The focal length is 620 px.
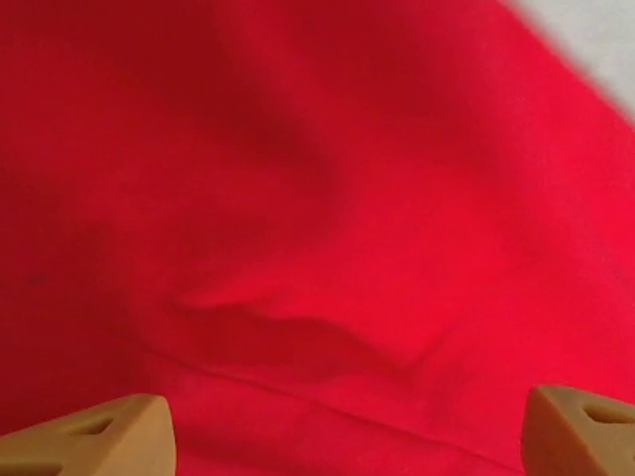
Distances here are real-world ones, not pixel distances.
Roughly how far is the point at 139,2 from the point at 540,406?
0.289 feet

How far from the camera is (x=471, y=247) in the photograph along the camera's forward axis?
5.97 inches

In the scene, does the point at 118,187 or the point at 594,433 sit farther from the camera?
the point at 118,187

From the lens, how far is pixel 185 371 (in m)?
0.120

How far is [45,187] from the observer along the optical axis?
0.331 ft

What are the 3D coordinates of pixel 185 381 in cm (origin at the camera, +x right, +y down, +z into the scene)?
(-2.5, 2.7, 12.1)

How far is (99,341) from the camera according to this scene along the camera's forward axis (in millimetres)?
112

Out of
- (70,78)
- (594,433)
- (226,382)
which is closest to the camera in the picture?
(594,433)

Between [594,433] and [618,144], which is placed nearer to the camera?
[594,433]

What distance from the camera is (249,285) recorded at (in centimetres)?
12.3

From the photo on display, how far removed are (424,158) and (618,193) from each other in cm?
8.0

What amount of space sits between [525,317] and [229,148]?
3.86 inches

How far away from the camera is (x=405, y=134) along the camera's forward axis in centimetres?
13.3

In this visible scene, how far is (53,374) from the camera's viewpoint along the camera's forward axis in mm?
109

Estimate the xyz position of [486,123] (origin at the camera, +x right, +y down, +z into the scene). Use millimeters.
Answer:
(39, -26, 139)

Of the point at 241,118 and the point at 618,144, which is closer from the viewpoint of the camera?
the point at 241,118

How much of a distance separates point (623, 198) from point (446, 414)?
85 millimetres

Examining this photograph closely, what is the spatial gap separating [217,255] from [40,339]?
0.108ft

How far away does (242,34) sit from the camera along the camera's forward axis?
4.35 inches

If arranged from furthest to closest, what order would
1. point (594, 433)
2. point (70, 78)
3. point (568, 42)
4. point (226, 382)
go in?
1. point (568, 42)
2. point (226, 382)
3. point (70, 78)
4. point (594, 433)

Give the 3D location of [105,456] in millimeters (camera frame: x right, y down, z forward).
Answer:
(-25, 25, 75)

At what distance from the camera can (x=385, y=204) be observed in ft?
0.444

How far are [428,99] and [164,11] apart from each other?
5.9 centimetres
